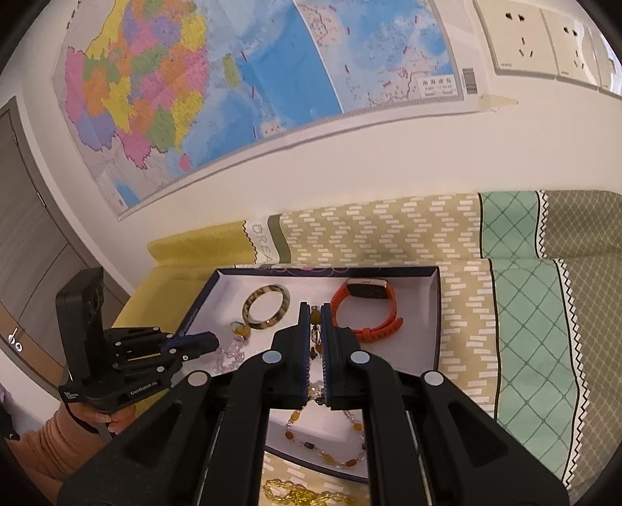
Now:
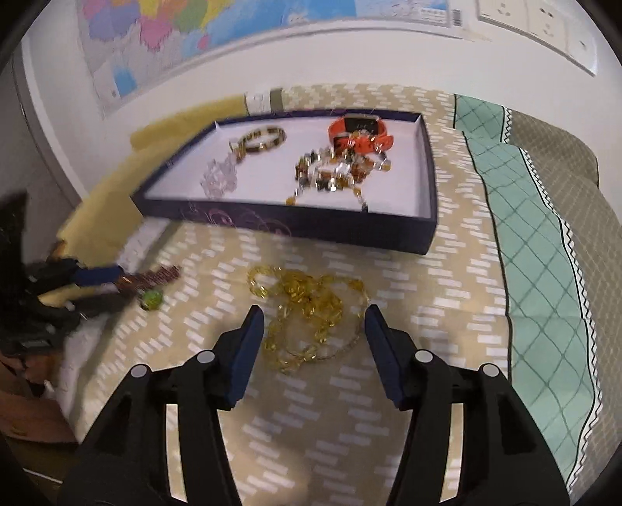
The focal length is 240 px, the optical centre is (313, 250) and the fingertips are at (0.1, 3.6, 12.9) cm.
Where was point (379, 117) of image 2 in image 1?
[387, 281]
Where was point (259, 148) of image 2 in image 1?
[262, 325]
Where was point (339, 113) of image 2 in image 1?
[342, 273]
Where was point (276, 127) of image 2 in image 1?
[278, 286]
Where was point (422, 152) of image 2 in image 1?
[434, 333]
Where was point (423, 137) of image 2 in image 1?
[437, 305]
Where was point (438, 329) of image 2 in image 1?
out of view
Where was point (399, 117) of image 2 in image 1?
[411, 273]
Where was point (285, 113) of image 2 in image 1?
[284, 267]
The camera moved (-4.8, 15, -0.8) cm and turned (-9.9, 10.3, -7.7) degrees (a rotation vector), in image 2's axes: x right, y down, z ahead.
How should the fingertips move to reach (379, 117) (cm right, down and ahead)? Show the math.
Match in image 1: (387, 281)
Lens distortion: too large to triangulate
Depth by eye ≈ 23.7 cm
Right of the camera ≈ 7.5 cm
Down from the camera ≈ -15.3 cm
Offset = (right, down, depth) - fingertips = (7.5, -15.3, 23.7) - (0.1, 3.6, 12.9) = (7.4, -18.9, 10.8) cm
Would the fingertips close on that exact spot? no
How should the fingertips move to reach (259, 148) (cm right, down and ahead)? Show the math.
Match in image 1: (262, 325)
Lens distortion: too large to triangulate
Depth by eye ≈ 25.9 cm
Right of the camera ≈ -6.3 cm
Down from the camera ≈ -12.0 cm
Offset = (right, down, depth) - fingertips = (-6.3, -12.0, 25.9) - (0.1, 3.6, 12.9) = (-6.4, -15.6, 13.0) cm
Would the fingertips close on that exact spot? no
